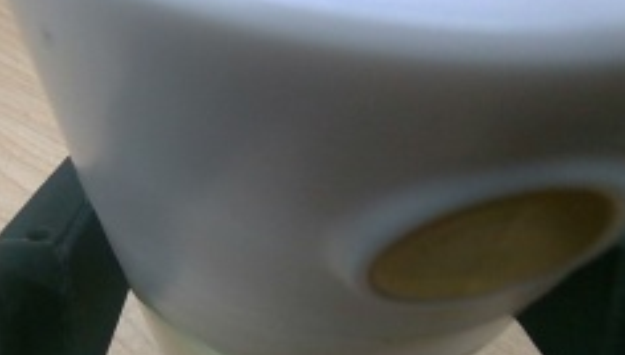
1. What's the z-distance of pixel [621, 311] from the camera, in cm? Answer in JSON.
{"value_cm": 7.5}
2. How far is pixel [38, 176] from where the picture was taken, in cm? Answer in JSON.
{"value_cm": 17.5}
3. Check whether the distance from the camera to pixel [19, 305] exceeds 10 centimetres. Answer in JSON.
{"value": false}
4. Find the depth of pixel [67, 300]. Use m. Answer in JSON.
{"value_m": 0.068}
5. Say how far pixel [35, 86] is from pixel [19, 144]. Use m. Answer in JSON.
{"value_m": 0.026}
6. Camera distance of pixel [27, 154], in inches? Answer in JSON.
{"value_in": 7.0}
